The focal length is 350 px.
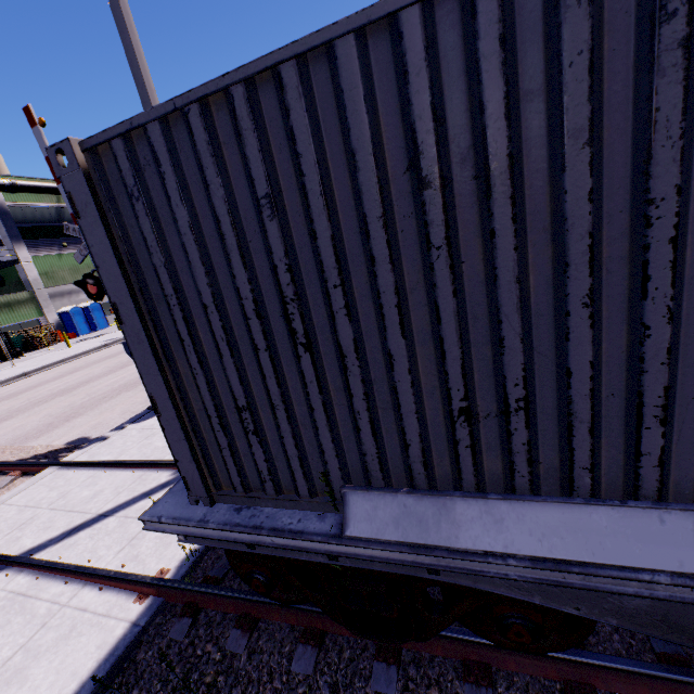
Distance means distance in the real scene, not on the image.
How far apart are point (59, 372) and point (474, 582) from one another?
23.7 m

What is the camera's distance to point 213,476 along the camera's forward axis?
8.92ft

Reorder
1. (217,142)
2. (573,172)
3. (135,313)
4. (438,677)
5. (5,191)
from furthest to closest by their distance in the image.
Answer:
(5,191) > (438,677) > (135,313) > (217,142) > (573,172)

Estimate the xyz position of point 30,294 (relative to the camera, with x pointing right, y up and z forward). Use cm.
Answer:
(-2906, 484, 3191)

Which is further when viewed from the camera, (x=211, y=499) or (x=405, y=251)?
(x=211, y=499)

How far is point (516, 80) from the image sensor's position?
1.37 meters

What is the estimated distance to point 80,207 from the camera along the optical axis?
2156 millimetres

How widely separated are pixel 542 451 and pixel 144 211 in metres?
2.64

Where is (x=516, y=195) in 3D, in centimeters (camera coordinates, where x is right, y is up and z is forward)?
(72, 64, 148)

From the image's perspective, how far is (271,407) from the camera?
2.29m

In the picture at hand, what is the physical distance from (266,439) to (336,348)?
92cm

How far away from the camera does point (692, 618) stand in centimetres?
178

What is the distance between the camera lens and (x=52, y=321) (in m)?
33.1

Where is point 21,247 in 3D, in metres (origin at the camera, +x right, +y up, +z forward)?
(-29.46, 8.97, 31.38)

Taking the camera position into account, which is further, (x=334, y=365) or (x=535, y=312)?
(x=334, y=365)

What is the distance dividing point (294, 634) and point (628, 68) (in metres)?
4.39

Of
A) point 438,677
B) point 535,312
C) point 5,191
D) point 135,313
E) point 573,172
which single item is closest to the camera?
point 573,172

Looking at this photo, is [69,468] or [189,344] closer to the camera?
[189,344]

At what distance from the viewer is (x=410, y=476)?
213 centimetres

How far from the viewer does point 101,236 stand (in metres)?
2.18

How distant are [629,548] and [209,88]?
304 centimetres

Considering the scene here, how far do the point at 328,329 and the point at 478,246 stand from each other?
35.2 inches

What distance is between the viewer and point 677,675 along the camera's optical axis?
221 centimetres
